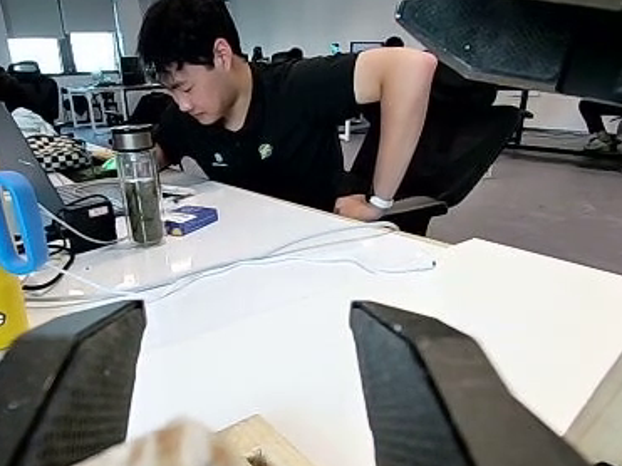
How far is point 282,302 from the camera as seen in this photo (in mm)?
582

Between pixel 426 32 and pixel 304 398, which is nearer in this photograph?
pixel 426 32

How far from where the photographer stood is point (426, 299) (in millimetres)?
592

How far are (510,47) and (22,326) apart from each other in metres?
0.509

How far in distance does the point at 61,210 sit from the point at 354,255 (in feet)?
1.469

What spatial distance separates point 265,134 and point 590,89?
0.988m

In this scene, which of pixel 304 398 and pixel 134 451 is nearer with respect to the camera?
pixel 134 451

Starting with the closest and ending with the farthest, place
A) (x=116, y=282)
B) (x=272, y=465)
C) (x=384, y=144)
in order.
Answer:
1. (x=272, y=465)
2. (x=116, y=282)
3. (x=384, y=144)

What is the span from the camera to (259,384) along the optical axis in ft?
1.396

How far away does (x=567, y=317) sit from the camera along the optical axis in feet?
1.811

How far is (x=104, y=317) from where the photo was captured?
7.9cm

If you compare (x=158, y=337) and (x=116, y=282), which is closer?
(x=158, y=337)

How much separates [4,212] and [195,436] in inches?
18.49

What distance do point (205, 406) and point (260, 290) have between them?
23.1 centimetres

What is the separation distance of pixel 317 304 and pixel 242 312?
0.087m

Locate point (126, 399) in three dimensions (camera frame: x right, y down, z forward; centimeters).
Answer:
(-3.3, 3.0, 8.6)

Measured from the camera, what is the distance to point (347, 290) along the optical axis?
2.011ft

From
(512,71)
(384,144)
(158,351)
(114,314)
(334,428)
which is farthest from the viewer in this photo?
(384,144)

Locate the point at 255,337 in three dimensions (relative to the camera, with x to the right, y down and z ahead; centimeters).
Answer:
(-5.6, 10.6, 50.3)

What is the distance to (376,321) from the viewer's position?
88mm

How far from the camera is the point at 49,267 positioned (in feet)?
2.229

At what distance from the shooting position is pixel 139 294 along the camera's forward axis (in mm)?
598

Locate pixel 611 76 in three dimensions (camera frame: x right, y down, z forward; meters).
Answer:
(0.084, -0.044, 0.164)
